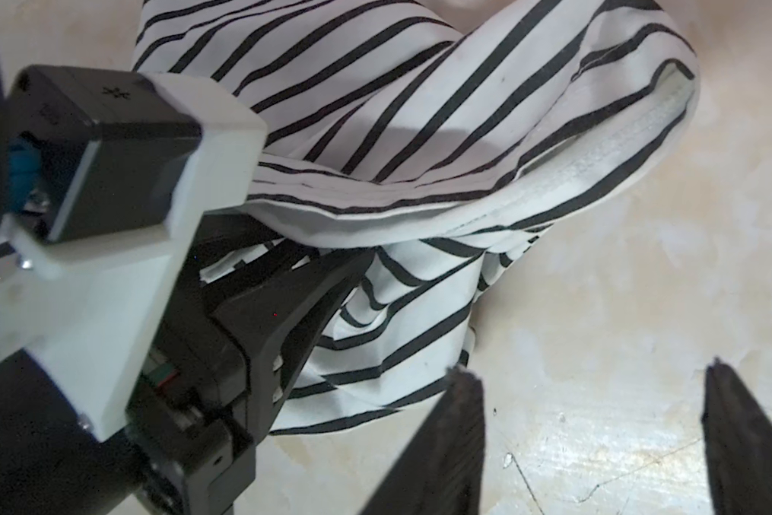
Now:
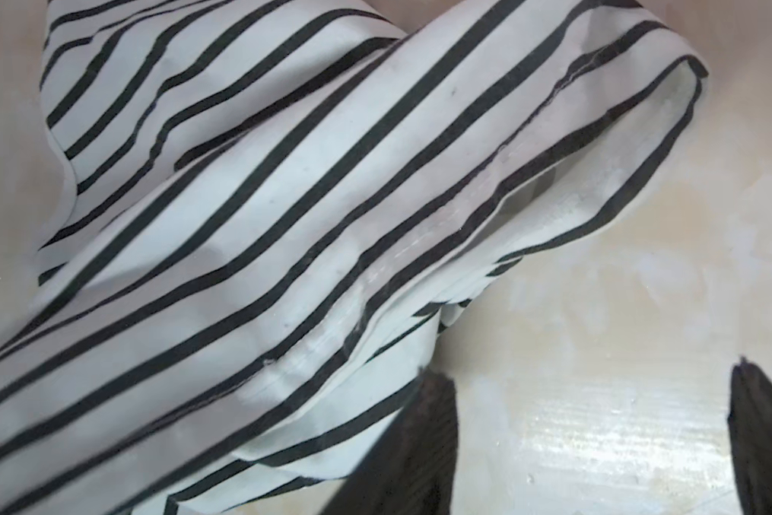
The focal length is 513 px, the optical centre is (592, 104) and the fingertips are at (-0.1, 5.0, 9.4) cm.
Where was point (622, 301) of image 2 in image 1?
[645, 264]
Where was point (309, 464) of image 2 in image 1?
[367, 390]
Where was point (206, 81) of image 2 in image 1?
[288, 74]
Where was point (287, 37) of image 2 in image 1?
[366, 39]
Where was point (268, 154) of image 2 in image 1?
[344, 136]
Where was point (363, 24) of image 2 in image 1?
[433, 30]
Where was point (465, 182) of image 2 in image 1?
[502, 157]
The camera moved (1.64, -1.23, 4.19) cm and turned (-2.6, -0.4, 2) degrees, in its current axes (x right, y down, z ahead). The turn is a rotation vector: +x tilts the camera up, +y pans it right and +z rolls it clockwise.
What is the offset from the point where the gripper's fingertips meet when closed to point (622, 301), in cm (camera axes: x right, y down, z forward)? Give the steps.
Match in image 1: (645, 264)
Lens distortion: small
Without the rotation = (645, 264) rotated by (2.6, 0.4, -2) degrees = (653, 237)
Shift in y = 237 - 301 = -64 px
Pixels from centre = 237 - 104 = 133 px
Depth = (focal length × move down - pixels from centre × move ahead) / shift = (513 × (-1.23) - 133 × 4.19) / (-64) = (-630.99 - 557.27) / (-64) = -1188.26 / (-64) = 18.6 cm
Right of the camera ≈ 1.1 cm
Down from the camera ≈ 6.7 cm
From the fingertips = (right, down, depth) - fingertips = (1.1, 6.7, 18.6) - (-0.1, 5.0, 9.4) = (1.2, 1.7, 9.2) cm
Between the fingers? no
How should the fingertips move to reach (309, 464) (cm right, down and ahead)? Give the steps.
Match in image 1: (367, 390)
Lens distortion: small
Without the rotation = (367, 390) rotated by (2.6, 0.4, -2) degrees = (386, 367)
Shift in y = 367 - 464 = -97 px
Pixels from centre = 367 - 104 = 263 px
Depth = (focal length × move down - pixels from centre × move ahead) / shift = (513 × (-1.23) - 263 × 4.19) / (-97) = (-630.99 - 1101.97) / (-97) = -1732.96 / (-97) = 17.9 cm
Right of the camera ≈ -9.9 cm
Down from the camera ≈ 11.8 cm
From the fingertips = (right, down, depth) - fingertips = (-9.9, 11.8, 17.9) - (-0.1, 5.0, 9.4) = (-9.8, 6.8, 8.5) cm
Between the fingers? no
